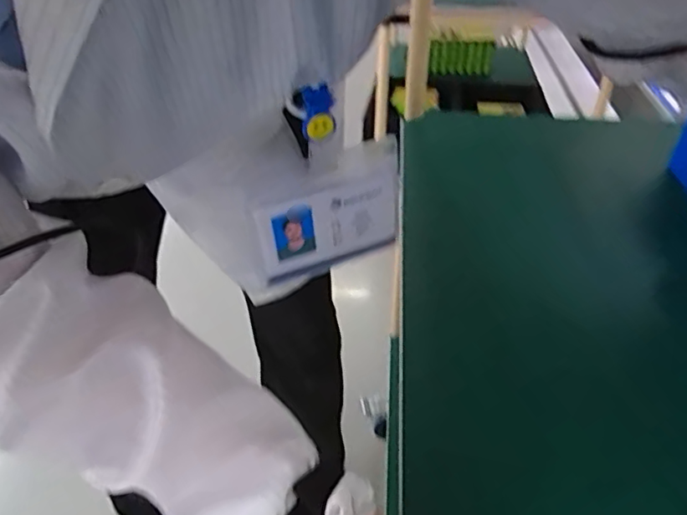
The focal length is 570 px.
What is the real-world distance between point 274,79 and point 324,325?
1.916 ft

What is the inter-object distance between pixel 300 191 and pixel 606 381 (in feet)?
1.08

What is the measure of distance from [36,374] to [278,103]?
0.624ft

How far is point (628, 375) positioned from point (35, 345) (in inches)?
17.88

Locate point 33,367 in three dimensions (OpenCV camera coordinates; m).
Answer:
(-0.162, 0.057, 0.298)

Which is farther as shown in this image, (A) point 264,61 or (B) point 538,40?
(B) point 538,40

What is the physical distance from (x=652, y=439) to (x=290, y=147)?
1.162 ft

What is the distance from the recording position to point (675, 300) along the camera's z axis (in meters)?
0.56

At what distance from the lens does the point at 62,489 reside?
151.8 cm

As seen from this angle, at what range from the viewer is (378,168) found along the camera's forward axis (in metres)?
0.35

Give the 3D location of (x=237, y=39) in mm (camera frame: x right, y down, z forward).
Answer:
(-48, -99, 259)

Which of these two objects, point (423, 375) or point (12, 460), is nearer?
point (423, 375)

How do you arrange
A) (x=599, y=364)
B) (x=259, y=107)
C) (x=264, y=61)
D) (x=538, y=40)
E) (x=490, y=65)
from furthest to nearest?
(x=538, y=40), (x=490, y=65), (x=599, y=364), (x=259, y=107), (x=264, y=61)

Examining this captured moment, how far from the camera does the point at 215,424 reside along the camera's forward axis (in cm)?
32.5

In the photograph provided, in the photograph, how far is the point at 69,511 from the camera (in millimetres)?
1509

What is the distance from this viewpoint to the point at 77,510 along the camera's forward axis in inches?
59.98

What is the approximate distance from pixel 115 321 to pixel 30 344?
0.04m

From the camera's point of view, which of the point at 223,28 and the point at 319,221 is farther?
the point at 319,221

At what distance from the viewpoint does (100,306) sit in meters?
0.32

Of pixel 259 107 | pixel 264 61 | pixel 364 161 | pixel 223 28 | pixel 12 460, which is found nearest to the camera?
pixel 223 28

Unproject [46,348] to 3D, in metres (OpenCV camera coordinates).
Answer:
(-0.157, 0.048, 0.302)

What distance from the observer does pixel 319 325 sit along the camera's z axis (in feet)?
2.77

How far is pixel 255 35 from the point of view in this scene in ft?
0.85
